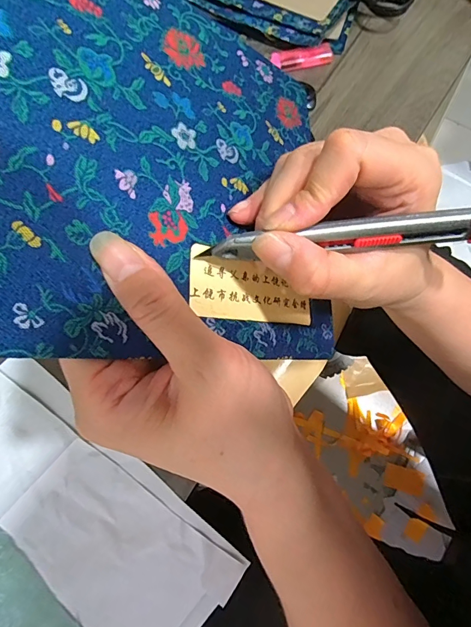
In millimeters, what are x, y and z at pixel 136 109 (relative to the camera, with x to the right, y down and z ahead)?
(-41, -86, 173)

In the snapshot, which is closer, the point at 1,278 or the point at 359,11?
the point at 1,278

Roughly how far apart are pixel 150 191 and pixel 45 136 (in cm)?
4.1

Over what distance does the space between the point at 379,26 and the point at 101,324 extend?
0.470m

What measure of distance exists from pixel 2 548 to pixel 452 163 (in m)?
1.399

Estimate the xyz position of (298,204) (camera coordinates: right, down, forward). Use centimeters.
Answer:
(2.6, -4.5, 16.2)

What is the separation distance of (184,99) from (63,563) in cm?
30.3

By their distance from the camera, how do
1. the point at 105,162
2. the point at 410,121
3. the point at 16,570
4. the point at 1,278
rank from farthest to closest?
the point at 410,121
the point at 16,570
the point at 105,162
the point at 1,278

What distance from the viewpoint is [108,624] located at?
0.268 meters

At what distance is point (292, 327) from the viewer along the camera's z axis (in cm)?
20.8

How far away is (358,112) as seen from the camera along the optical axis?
39.2 cm

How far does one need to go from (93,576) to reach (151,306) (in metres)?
0.232

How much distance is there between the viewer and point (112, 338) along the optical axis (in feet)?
0.518

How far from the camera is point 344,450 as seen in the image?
946mm

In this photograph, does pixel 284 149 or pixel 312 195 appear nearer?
pixel 312 195

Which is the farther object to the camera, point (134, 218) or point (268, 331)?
point (268, 331)

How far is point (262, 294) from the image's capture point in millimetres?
199

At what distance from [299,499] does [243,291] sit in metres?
0.096

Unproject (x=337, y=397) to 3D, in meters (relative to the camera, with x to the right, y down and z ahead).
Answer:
(0.259, 0.209, 0.986)

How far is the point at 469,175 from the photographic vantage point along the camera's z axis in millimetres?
1145

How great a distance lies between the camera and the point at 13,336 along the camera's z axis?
5.52 inches

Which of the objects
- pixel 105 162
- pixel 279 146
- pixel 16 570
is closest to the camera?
pixel 105 162

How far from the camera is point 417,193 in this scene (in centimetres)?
16.5
